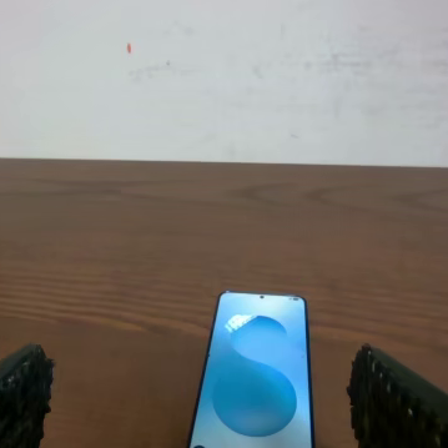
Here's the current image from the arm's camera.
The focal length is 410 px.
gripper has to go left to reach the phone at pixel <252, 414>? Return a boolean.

false

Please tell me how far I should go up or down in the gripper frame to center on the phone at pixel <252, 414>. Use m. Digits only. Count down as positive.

0.148

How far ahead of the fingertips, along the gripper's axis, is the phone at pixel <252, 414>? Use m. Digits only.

0.105

